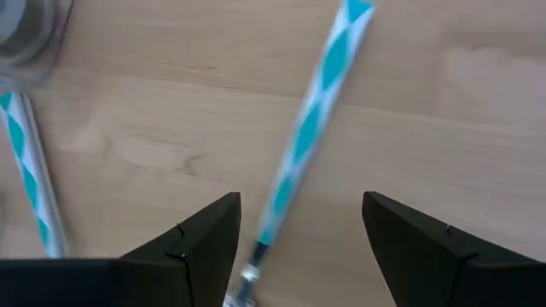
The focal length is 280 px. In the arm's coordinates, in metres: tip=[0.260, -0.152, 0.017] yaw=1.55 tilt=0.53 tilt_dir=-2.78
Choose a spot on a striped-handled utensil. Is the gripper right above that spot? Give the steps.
Striped-handled utensil: pixel (309, 136)
Going straight down, the gripper lands at: (306, 199)
Gap right in the image ≈ 0.002 m
Gap up in the image ≈ 0.029 m
Image right, in the arm's axes = (cos(yaw), sin(yaw)) = (cos(1.55), sin(1.55)) = (0.021, 1.000)
Image up, in the arm's axes = (-sin(yaw), cos(yaw)) = (-1.000, 0.021)
Move = gap right × image right + gap up × image up = 0.002 × (0.021, 1.000) + 0.029 × (-1.000, 0.021) = (-0.029, 0.003) m
Goal = tip + move = (0.260, -0.152) + (-0.029, 0.003) = (0.231, -0.149) m
Distance to move = √((-0.029)² + 0.003²) = 0.029 m
Lined up (within 0.02 m)? 0.029 ≥ 0.02, so no
